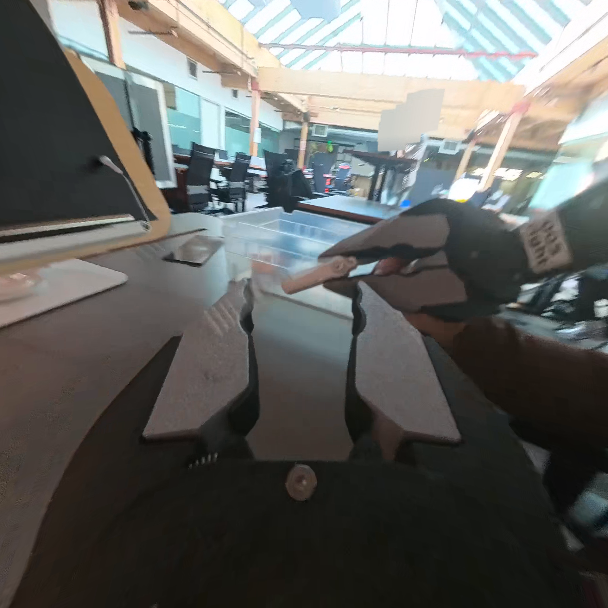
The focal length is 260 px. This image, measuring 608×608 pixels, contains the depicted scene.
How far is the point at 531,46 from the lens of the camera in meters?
4.46

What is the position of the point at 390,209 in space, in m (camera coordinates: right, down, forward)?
(0.761, -0.833, 2.241)

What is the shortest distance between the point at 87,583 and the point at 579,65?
7.12 meters

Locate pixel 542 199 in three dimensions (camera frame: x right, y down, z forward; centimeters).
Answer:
(457.1, -199.6, 488.0)

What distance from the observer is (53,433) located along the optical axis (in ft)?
0.57

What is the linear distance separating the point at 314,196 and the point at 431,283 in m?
2.34

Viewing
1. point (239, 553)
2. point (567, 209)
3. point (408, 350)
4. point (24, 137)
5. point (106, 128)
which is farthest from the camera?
point (106, 128)

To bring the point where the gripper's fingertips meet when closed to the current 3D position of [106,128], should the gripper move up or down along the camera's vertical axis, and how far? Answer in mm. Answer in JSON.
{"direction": "up", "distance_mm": 212}

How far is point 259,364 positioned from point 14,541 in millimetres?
177

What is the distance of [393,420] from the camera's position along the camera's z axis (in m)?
0.07

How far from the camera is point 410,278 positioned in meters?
0.17

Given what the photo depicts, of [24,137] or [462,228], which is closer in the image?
[462,228]

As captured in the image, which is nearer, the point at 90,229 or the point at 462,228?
the point at 462,228

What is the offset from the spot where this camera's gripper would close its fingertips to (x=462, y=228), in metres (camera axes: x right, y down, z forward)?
(0.115, -0.040, 0.032)

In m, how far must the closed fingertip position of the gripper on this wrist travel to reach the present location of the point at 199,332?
0.07

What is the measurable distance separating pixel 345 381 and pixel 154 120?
3.323 feet

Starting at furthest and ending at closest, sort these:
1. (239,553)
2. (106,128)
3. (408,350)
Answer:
1. (106,128)
2. (408,350)
3. (239,553)

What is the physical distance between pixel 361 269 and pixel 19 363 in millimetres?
338

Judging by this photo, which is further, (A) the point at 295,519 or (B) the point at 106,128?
(B) the point at 106,128

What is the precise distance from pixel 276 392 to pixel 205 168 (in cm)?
303.9

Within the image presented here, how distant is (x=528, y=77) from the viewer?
188.09 inches

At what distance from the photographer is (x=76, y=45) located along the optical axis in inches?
180.18

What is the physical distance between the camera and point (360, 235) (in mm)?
165

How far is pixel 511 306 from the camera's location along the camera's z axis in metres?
2.59

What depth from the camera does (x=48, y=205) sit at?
251 millimetres

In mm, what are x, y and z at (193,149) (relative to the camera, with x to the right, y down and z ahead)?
(-1030, -1429, 2366)

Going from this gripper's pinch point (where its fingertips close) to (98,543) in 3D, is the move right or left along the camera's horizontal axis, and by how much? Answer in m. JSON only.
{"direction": "left", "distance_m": 0.034}
